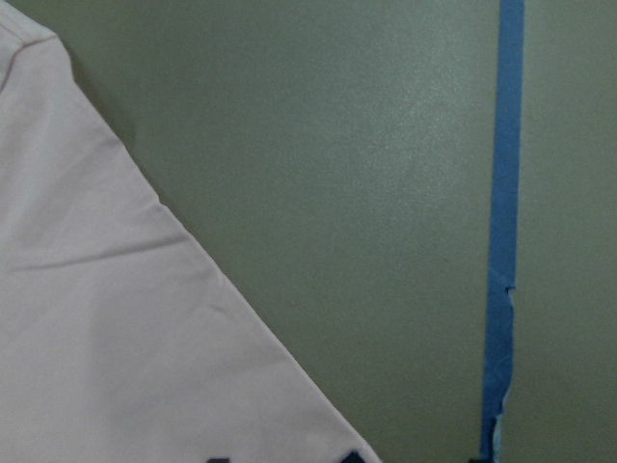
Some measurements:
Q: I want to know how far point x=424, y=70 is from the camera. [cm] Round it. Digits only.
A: 18
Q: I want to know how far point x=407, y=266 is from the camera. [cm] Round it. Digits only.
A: 16
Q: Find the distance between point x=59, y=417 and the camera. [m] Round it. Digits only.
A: 0.16
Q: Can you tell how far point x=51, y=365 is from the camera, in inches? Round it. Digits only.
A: 6
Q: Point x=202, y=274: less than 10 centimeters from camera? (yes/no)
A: no
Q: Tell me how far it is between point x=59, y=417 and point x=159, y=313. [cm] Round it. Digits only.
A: 5
